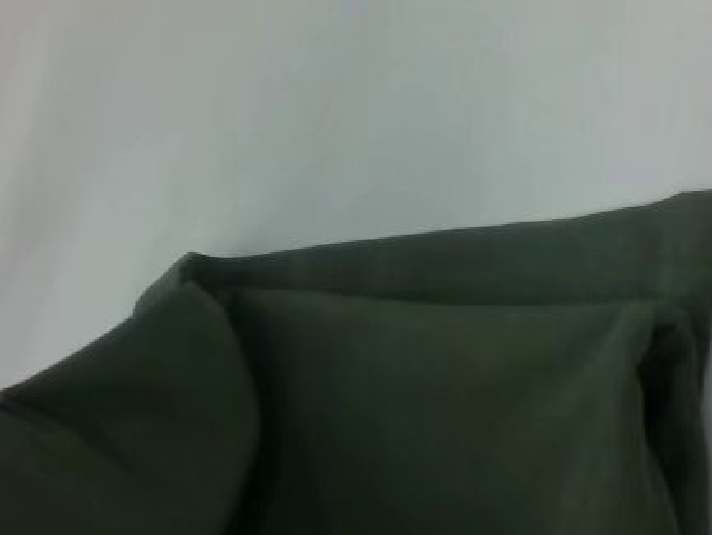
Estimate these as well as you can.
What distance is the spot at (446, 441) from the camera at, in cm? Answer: 32.9 centimeters
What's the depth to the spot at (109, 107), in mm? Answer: 583 millimeters
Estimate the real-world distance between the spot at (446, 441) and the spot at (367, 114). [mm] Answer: 154 millimeters
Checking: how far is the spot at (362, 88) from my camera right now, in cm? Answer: 42.9 centimeters
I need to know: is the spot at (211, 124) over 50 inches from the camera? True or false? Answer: false
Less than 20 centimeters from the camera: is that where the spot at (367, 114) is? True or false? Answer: false
